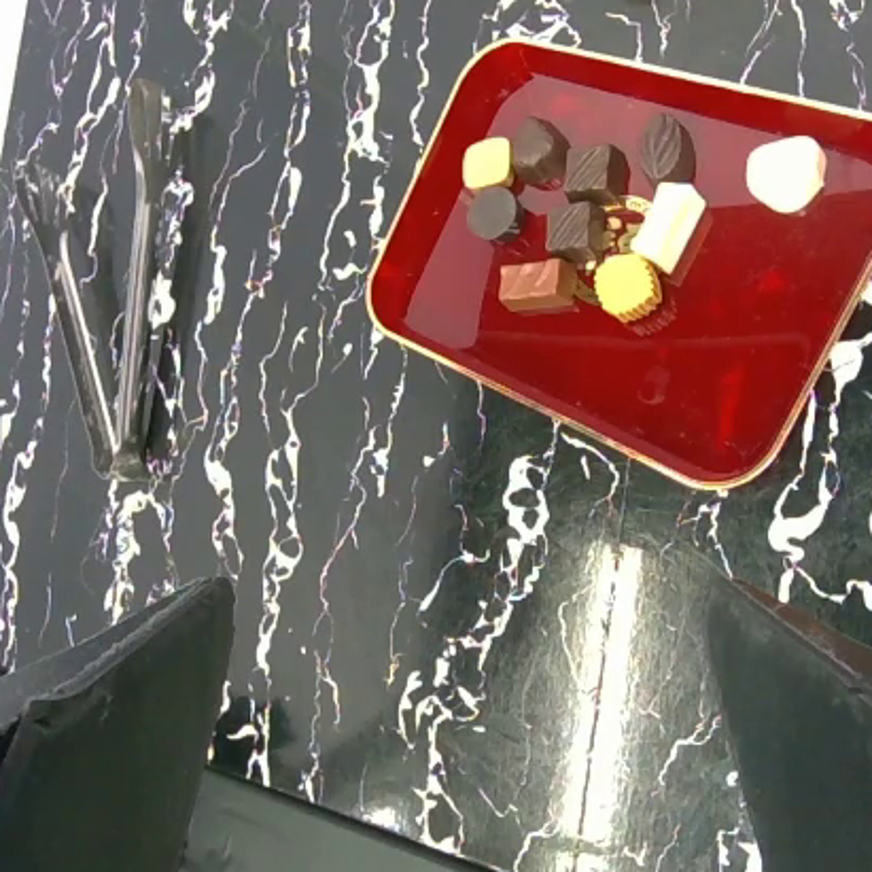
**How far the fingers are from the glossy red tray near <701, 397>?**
25.7 cm

